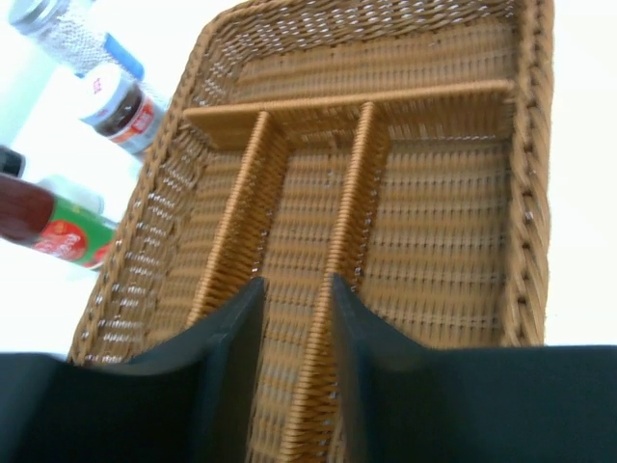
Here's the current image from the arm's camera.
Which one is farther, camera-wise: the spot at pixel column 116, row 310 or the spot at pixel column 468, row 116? The spot at pixel column 116, row 310
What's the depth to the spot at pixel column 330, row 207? ~0.293 m
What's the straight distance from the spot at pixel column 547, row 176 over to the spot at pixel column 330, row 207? ~0.148 m
